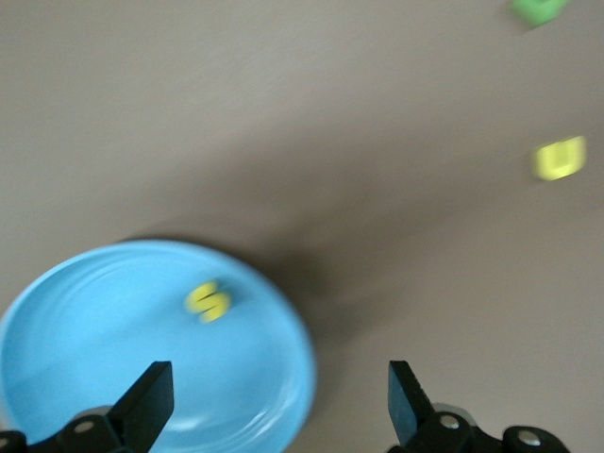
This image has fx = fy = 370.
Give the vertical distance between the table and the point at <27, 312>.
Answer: 1.9 cm.
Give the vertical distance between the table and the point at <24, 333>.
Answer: 1.6 cm.
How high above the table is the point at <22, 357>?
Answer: 1.6 cm.
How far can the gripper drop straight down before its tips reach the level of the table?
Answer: 9.2 cm.
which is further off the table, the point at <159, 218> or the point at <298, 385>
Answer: The point at <298, 385>.
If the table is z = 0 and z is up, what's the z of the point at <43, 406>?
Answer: 1.5 cm.
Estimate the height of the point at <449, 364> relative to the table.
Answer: 0.0 cm.
